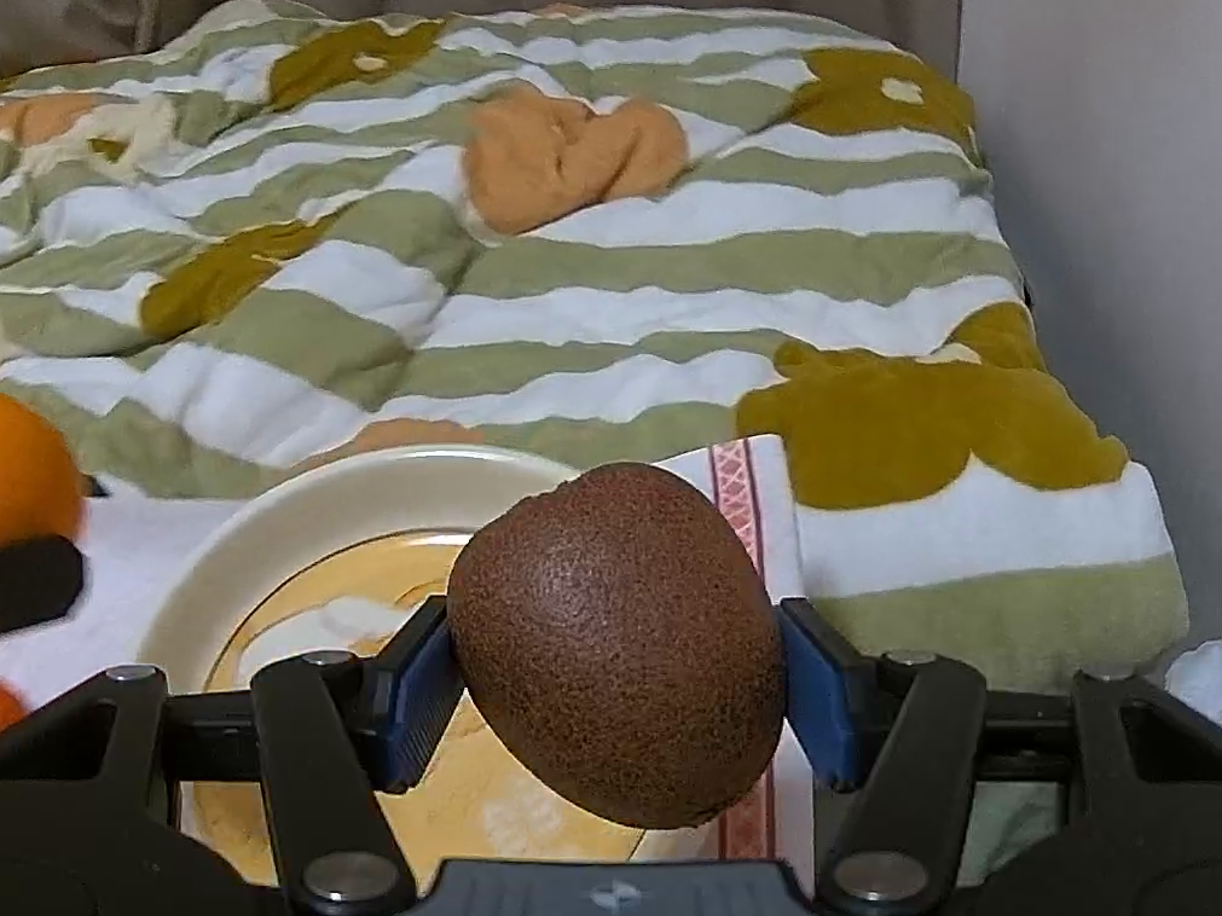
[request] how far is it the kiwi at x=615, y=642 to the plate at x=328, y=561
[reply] 0.234 metres
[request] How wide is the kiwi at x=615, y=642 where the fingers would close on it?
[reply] 0.046 metres
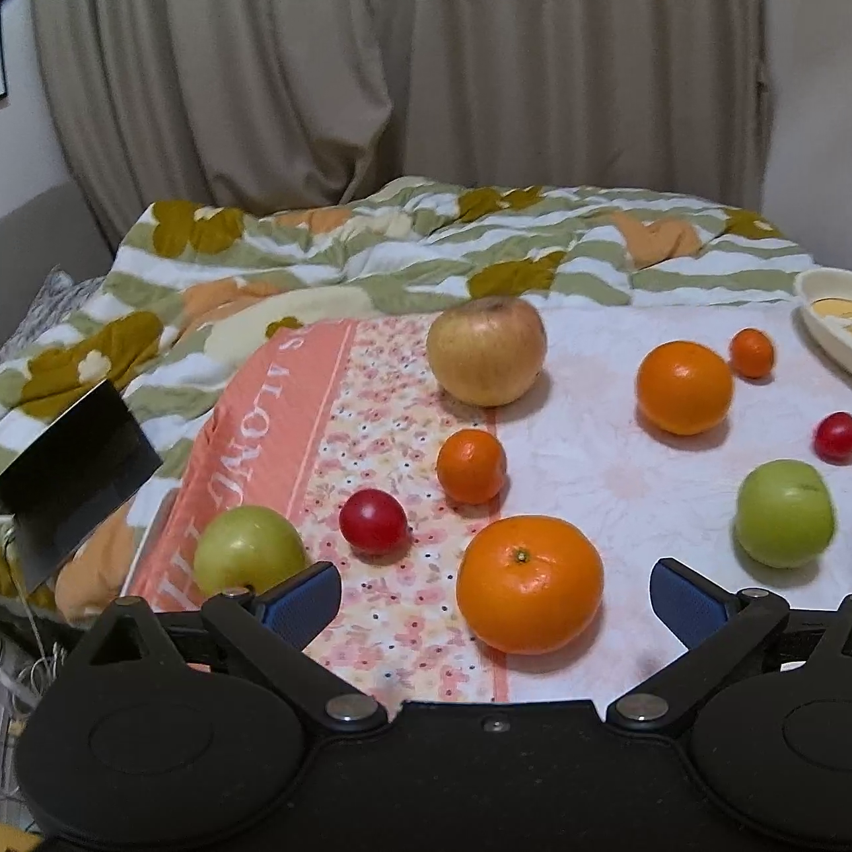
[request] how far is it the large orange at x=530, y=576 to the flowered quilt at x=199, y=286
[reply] 0.936 metres
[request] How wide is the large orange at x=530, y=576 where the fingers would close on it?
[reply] 0.057 metres
